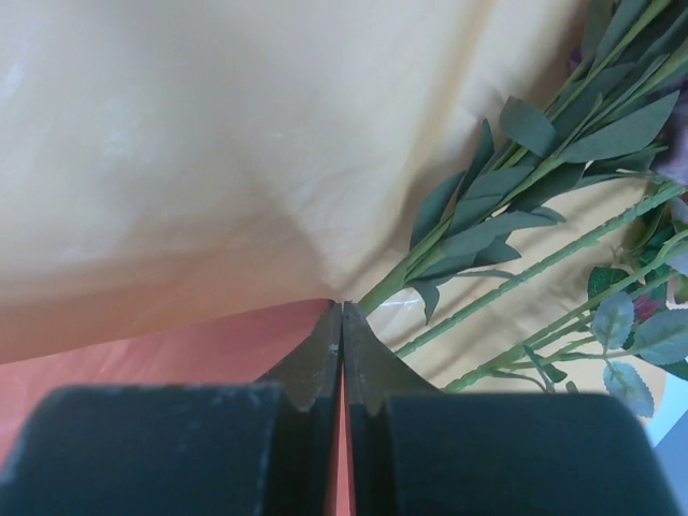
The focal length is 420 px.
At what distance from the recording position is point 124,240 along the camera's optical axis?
0.14m

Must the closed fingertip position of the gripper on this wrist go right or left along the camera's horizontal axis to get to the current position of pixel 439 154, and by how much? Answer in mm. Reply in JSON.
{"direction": "right", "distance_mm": 44}

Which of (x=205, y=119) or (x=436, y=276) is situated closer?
(x=205, y=119)

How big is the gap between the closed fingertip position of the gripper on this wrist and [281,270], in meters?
0.04

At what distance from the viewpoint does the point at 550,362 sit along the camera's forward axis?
250 mm

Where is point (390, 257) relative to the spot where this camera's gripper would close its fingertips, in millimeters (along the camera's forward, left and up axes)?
(50, -23, 21)

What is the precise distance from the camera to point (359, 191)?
0.17 m

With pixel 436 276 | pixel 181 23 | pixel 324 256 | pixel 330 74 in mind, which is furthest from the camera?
pixel 436 276

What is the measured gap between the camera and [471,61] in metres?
0.17

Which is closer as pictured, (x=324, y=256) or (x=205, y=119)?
(x=205, y=119)

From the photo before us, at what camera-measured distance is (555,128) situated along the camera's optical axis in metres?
0.19

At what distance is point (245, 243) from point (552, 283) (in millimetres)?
193

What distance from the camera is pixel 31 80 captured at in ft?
0.38

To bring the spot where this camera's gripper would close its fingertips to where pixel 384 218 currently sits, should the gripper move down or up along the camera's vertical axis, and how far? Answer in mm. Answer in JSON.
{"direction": "up", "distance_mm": 38}

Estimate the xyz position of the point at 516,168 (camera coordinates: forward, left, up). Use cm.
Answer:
(19.1, -7.8, 4.4)

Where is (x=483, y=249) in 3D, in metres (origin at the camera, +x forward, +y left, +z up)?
(0.207, -0.068, 0.007)

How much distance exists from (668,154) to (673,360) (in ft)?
0.38

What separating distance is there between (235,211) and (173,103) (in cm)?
4.0

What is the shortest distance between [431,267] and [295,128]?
9.5 centimetres

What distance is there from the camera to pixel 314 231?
0.558 ft

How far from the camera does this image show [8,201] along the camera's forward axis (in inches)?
5.01

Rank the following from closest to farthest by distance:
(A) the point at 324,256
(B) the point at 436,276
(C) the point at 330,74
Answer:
1. (C) the point at 330,74
2. (A) the point at 324,256
3. (B) the point at 436,276

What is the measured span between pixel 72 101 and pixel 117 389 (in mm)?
122

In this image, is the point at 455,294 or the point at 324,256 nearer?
the point at 324,256

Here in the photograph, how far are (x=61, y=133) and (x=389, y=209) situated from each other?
123mm

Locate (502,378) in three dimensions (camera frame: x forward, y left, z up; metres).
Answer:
(0.257, -0.097, -0.071)

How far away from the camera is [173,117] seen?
135 mm
